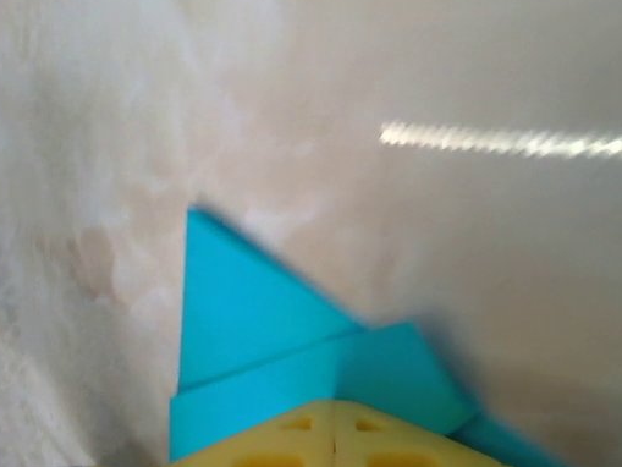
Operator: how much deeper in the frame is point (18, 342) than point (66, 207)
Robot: 3.6 in.
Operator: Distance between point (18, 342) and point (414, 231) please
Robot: 10.4 in.
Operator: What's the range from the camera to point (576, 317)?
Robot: 2.4 in.
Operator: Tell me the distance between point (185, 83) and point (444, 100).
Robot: 2.6 in.
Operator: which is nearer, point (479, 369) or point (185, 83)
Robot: Point (479, 369).
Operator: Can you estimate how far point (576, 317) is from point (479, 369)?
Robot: 0.7 in.
